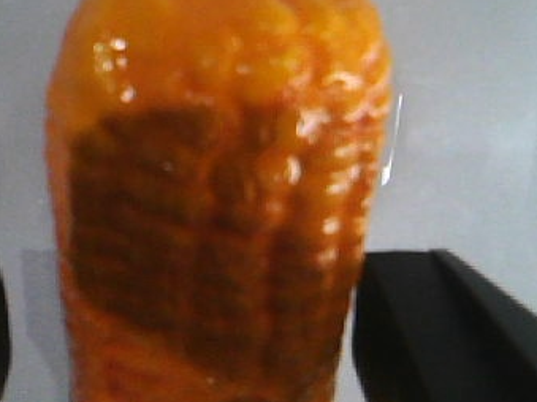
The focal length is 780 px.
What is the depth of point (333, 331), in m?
0.103
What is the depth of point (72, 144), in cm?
9.4
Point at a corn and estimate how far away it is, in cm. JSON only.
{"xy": [219, 89], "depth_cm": 8.8}
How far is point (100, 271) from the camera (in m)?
0.098
